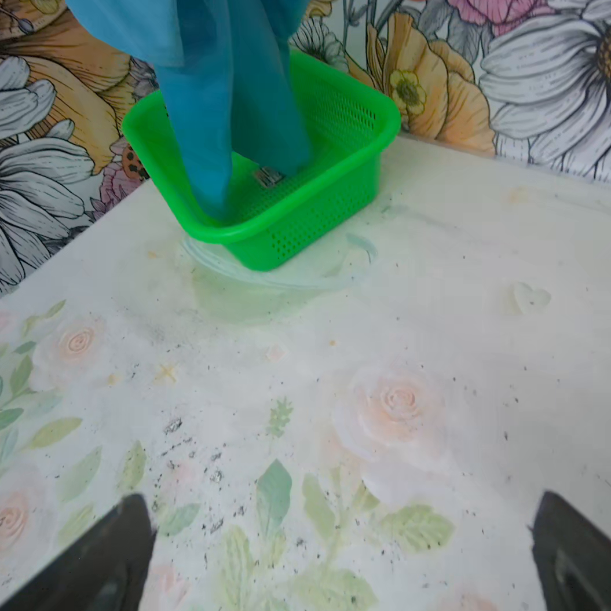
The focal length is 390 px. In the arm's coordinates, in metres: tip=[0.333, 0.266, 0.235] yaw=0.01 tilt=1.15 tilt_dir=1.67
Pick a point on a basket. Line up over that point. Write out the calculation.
Basket: pixel (280, 218)
Spot straight below the gripper: (403, 585)
Gap right in the image ≈ -0.088 m
Gap up in the image ≈ 0.284 m
Image right, in the arm's axes = (cos(yaw), sin(yaw)) = (cos(0.01), sin(0.01)) = (1.000, 0.010)
Image up, in the arm's axes = (-sin(yaw), cos(yaw)) = (-0.010, 1.000)
Move = gap right × image right + gap up × image up = -0.088 × (1.000, 0.010) + 0.284 × (-0.010, 1.000) = (-0.091, 0.283) m
Target = tip + move = (0.333, 0.266) + (-0.091, 0.283) = (0.242, 0.549) m
Length of the move = √((-0.091)² + 0.283²) = 0.297 m
Already lined up (within 0.02 m)? 0.297 ≥ 0.02, so no
